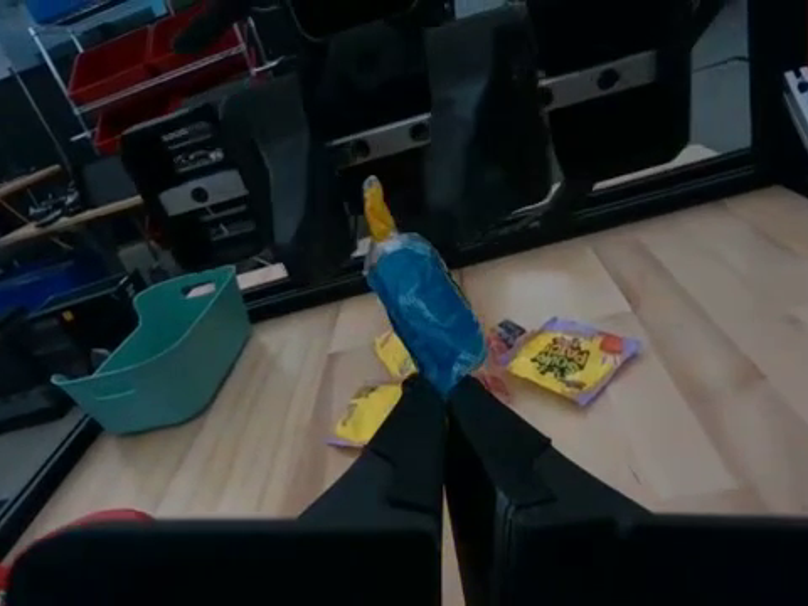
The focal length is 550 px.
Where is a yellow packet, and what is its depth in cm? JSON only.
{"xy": [374, 401], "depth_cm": 43.2}
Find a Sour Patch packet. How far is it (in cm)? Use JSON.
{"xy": [569, 356], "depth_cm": 40.4}
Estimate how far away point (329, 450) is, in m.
0.42
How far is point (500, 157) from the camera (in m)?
0.16
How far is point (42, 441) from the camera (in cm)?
238.7
